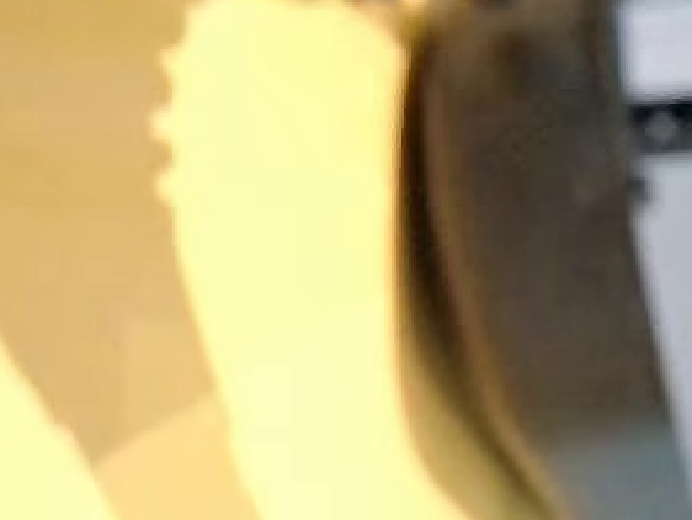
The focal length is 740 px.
From where the camera is, is point (x=183, y=474) the more distant one compared to point (x=545, y=230)? No.
Is the gap between the camera and point (x=641, y=131) smaller than 100 cm? Yes.
What's the camera's distance to point (x=1, y=304)? Reply in plain English. From the lens, point (x=1, y=304) is about 7.1 cm away.
I want to know how far point (x=272, y=25) is from the camera. Reply in plain English. The distance from the camera to point (x=272, y=25) is 11.5 cm.
How far is point (x=242, y=383) from me, looking through this camera? Reply in plain English. Relative to the camera, point (x=242, y=383) sits at a depth of 10.4 cm.
Point (x=139, y=430) is how far from the camera? Reply in plain English. Point (x=139, y=430) has a depth from the camera of 8.6 cm.
